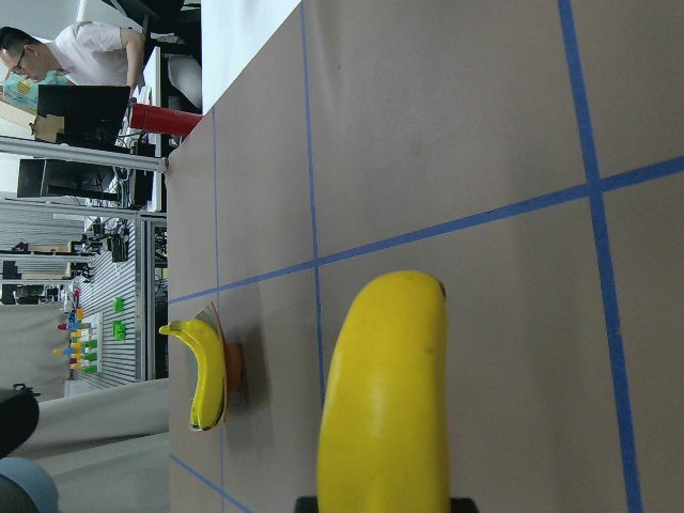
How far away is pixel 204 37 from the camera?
1.460m

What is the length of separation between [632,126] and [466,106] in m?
0.159

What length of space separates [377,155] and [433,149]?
3.68 inches

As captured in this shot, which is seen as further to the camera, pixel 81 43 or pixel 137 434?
pixel 81 43

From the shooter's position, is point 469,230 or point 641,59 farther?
point 469,230

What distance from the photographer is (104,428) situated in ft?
5.563

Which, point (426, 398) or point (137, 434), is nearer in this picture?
point (426, 398)

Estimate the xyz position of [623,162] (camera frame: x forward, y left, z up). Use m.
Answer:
(0.340, -0.194, 0.064)

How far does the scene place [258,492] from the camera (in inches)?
32.44

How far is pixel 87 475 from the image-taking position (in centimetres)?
161.9

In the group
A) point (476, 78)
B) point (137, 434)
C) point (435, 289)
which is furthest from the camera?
point (137, 434)

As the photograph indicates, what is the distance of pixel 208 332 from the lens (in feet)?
2.810

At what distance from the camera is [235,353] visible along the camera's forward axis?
0.887m

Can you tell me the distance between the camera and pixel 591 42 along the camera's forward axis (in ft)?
1.187

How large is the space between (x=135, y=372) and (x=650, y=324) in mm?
1819

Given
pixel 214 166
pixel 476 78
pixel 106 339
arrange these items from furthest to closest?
pixel 106 339 > pixel 214 166 > pixel 476 78

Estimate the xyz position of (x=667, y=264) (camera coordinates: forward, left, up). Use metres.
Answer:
(0.316, -0.209, -0.006)

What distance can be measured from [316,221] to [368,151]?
14.1 centimetres

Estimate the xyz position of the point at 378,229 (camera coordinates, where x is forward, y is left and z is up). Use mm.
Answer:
(570, -42, 30)

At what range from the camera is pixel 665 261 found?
0.317m

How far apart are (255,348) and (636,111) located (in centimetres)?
67.3

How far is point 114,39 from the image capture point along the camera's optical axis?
235.1 centimetres

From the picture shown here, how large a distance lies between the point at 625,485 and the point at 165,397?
170.7 cm
